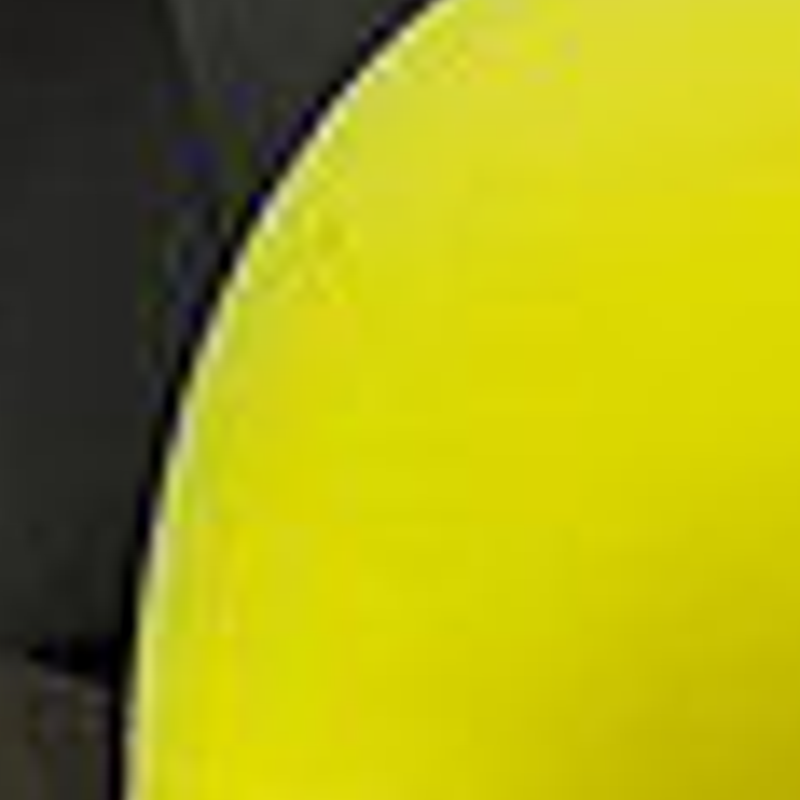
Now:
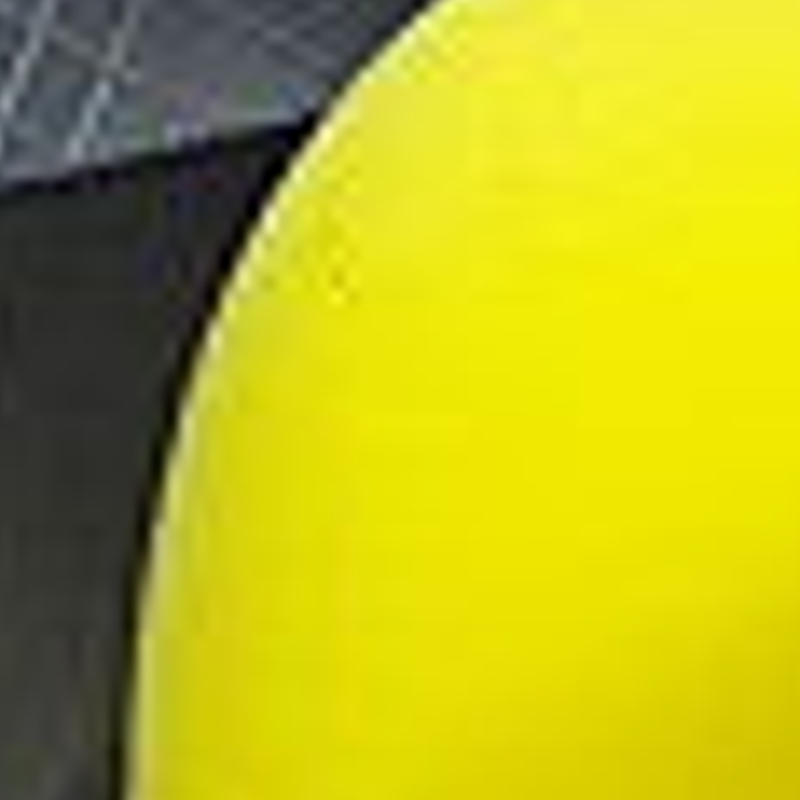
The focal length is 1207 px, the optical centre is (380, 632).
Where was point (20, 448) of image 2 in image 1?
out of view
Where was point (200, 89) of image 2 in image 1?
out of view
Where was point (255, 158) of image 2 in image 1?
out of view
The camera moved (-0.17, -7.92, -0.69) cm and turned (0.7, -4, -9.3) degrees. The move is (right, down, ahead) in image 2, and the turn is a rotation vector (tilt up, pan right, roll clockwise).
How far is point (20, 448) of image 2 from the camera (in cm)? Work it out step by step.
In image 1: out of view, so can't triangulate
Estimated depth: about 42.1 cm
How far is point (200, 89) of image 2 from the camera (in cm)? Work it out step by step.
In image 1: out of view, so can't triangulate
Estimated depth: about 63.8 cm
